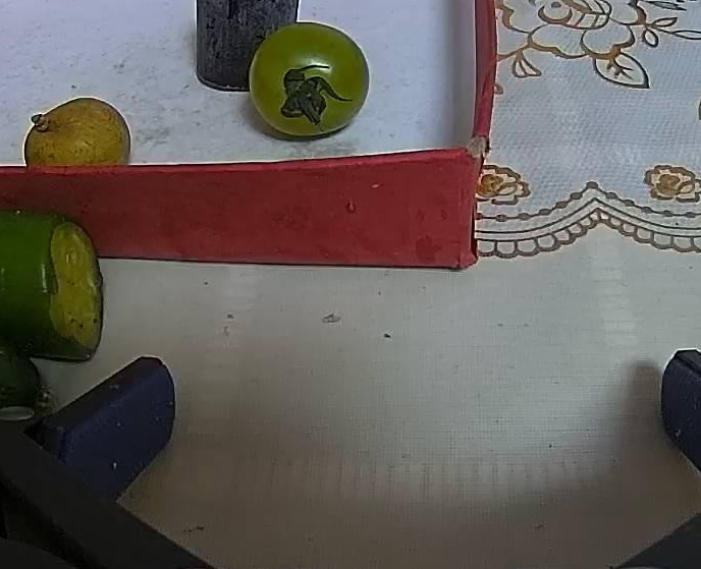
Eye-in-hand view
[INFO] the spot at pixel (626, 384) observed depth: 16 cm
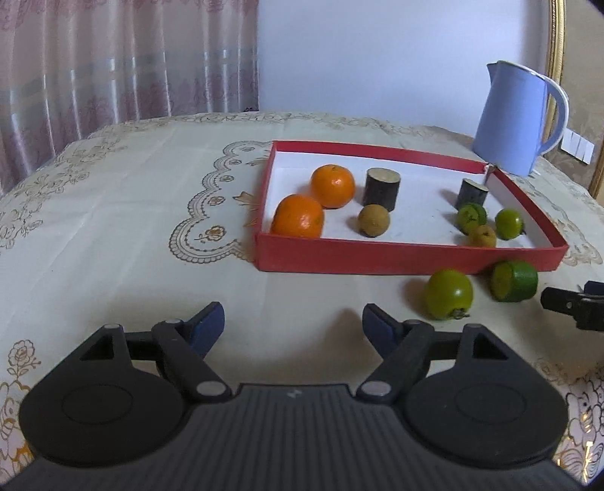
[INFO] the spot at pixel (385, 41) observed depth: 87 cm
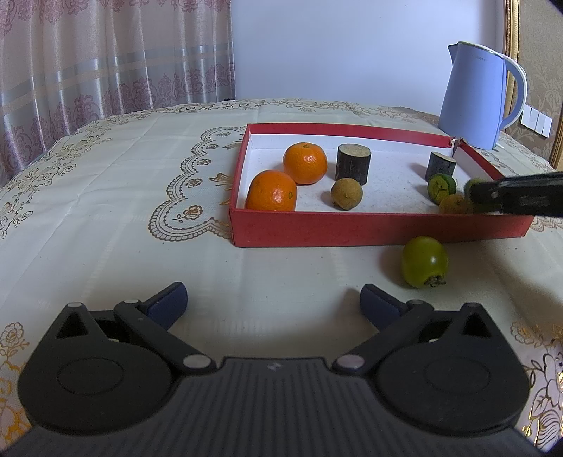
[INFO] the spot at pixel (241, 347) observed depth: 13 cm
